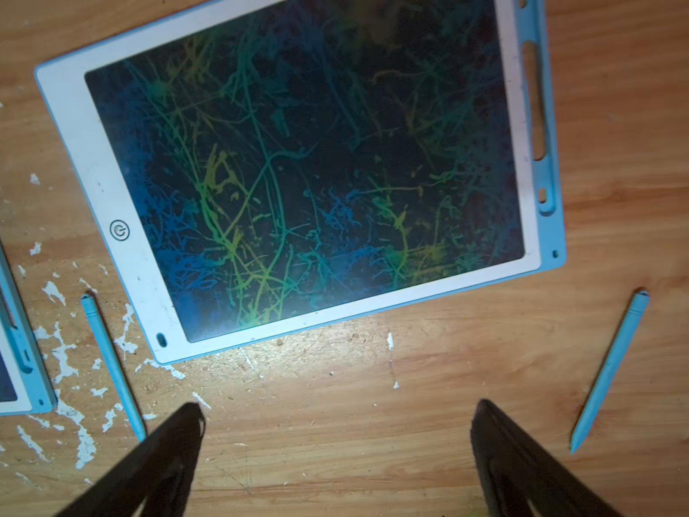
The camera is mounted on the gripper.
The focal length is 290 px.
Q1. Is the gap between the camera and the surface at (x=488, y=443) smaller than 200 mm?
A1. Yes

Q2. Checking: how far is the surface at (x=421, y=465) from my camera right now in mm? A rough figure will do.
A2. 224 mm

Q3. So how far away from us is the surface at (x=341, y=399) in this picture in mm? A rough figure will do.
A3. 214 mm

Q4. Out of the surface at (x=436, y=191) and the surface at (x=603, y=397), which one is the farther away?
A4. The surface at (x=603, y=397)

Q5. How far off is the surface at (x=426, y=281) from whoever took this picture in mm? A rough figure will do.
A5. 191 mm

Q6. Camera distance of the surface at (x=93, y=291) in mm? A rough figure will do.
A6. 200 mm

